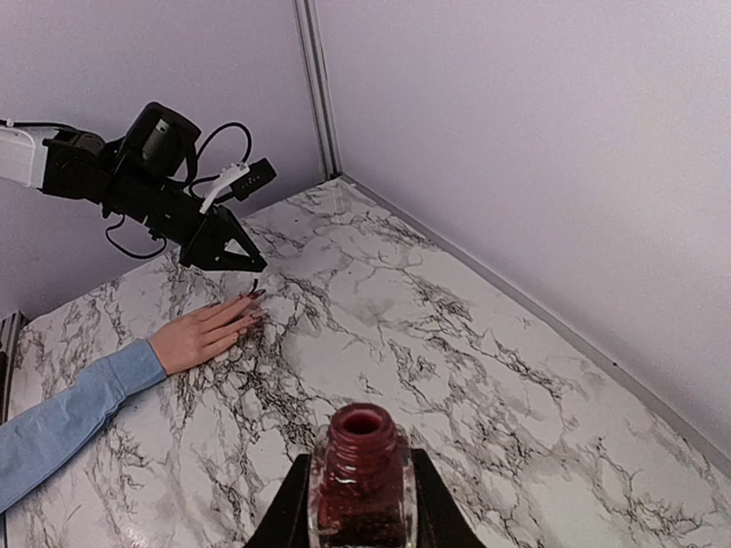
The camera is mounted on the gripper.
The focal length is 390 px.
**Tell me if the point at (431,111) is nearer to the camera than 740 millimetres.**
Yes

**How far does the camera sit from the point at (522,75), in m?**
Approximately 0.351 metres

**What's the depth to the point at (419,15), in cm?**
Approximately 42.6 centimetres

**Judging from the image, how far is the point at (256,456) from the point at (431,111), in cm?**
Approximately 47.2 centimetres

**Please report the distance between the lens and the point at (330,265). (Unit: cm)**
Approximately 56.7 centimetres

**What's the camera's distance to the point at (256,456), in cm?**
Approximately 35.2 centimetres

